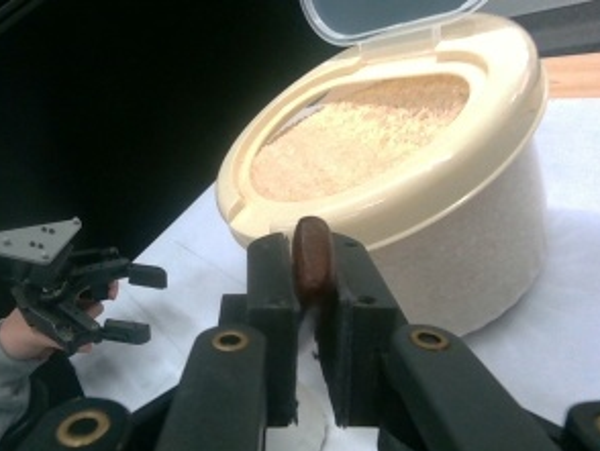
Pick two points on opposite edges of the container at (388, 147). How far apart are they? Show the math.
Physical span ~ 19.5 cm
Opposite edges: (287, 89), (543, 207)
Span in pixels = sqrt((543 - 287)**2 + (207 - 89)**2) = 282 px
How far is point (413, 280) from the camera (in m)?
0.239
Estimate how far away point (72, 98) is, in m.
1.110
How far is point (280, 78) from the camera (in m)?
1.406
